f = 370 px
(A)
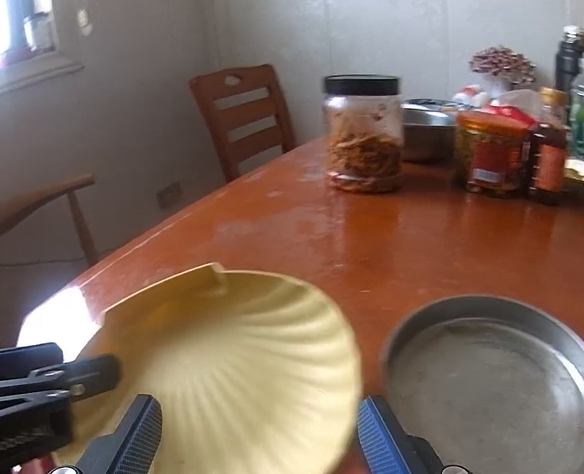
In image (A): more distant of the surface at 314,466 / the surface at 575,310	the surface at 575,310
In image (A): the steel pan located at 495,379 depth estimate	7 in
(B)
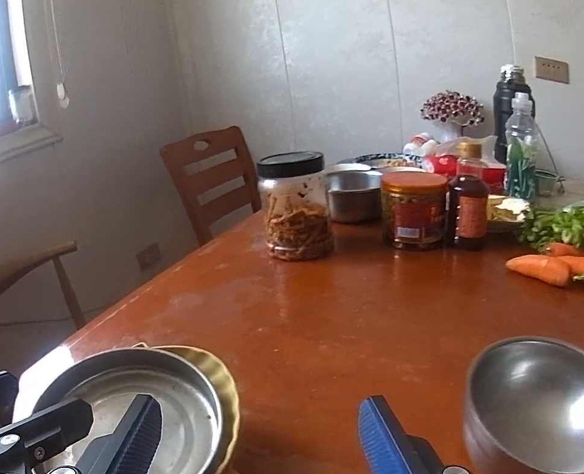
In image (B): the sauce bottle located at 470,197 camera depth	19 in
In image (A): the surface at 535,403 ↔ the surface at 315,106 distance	51 in
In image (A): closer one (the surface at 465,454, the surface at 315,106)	the surface at 465,454
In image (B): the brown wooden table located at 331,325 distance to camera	14 in
